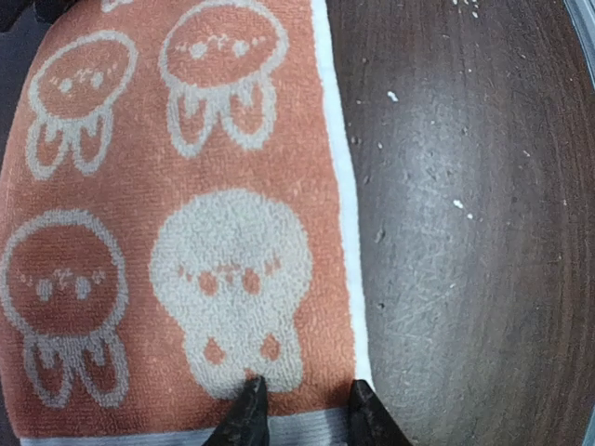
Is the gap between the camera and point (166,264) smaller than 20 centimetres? Yes.
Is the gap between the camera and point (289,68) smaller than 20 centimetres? Yes.
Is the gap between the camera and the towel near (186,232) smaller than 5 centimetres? No.
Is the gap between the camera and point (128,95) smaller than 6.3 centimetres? No.
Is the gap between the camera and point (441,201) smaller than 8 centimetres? No.
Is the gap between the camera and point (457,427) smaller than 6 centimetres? No.
